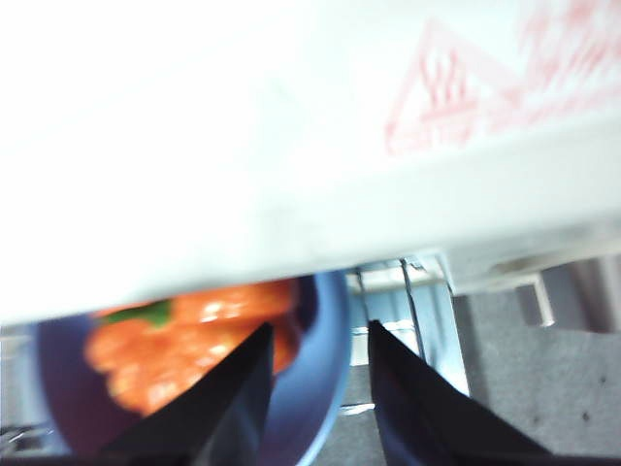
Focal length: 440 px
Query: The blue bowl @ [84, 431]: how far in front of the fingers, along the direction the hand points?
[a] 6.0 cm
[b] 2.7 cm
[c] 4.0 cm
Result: b
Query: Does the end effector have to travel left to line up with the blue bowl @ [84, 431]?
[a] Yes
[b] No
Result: a
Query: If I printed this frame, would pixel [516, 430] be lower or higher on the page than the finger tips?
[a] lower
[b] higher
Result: a
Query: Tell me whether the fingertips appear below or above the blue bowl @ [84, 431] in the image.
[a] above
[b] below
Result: a
